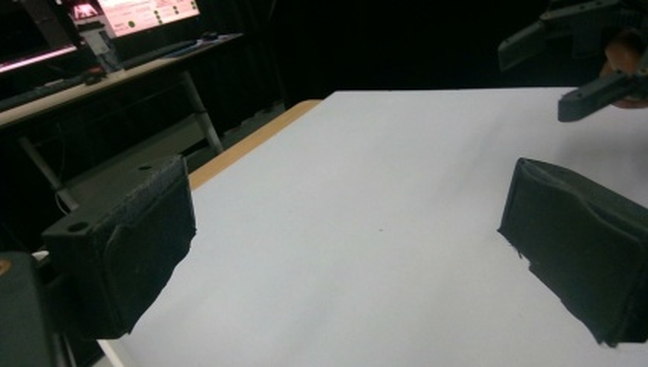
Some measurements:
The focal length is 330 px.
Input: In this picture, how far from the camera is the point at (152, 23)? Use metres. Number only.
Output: 1.54
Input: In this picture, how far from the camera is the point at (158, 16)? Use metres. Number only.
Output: 1.55
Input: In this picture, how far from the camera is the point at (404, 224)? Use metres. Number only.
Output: 0.32
